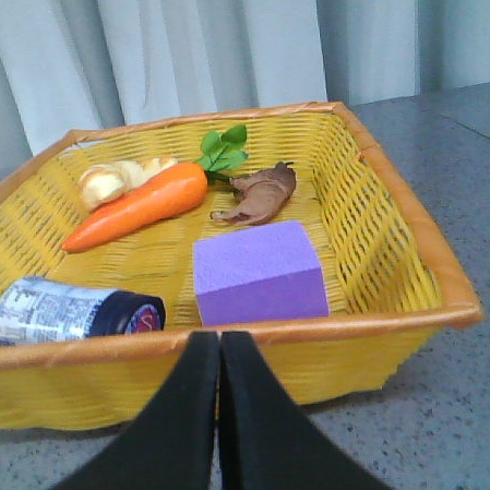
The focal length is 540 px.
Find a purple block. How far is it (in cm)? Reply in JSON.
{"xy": [258, 272], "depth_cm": 25.8}
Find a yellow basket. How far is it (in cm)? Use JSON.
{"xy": [396, 247], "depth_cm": 28.5}
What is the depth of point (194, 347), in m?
0.10
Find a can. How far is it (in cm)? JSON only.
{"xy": [75, 312], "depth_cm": 27.6}
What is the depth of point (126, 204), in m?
0.45
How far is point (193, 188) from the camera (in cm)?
47.1
